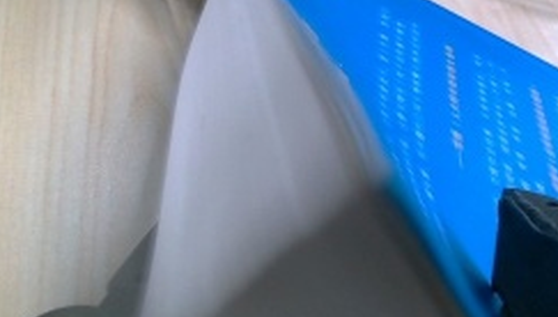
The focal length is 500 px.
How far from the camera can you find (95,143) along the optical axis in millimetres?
132

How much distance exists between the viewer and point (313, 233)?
0.091 metres

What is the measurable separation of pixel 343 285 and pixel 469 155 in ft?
0.261

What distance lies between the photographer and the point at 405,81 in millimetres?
159

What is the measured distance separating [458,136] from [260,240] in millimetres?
89

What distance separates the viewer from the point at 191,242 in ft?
0.307

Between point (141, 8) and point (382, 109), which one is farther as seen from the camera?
point (141, 8)

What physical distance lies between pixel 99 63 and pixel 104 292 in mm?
69

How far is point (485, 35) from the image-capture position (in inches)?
7.86

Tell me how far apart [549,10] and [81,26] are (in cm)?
26.7

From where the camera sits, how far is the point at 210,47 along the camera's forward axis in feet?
0.435

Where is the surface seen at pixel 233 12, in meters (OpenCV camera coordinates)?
(-0.012, -0.039, 0.137)

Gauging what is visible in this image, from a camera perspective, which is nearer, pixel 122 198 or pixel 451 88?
pixel 122 198

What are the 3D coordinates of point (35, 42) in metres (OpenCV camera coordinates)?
(-0.066, -0.031, 0.143)

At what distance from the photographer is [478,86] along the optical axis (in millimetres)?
176

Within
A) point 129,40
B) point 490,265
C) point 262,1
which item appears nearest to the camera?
point 490,265

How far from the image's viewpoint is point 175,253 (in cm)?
9.3

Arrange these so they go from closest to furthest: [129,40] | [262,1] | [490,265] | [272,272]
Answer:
[272,272], [490,265], [262,1], [129,40]

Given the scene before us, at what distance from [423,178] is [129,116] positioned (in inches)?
3.18

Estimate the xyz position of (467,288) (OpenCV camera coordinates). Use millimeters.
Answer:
(36, 25, 92)

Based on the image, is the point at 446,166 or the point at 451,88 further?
the point at 451,88

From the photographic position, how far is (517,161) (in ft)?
0.527

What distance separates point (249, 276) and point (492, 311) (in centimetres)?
4.7
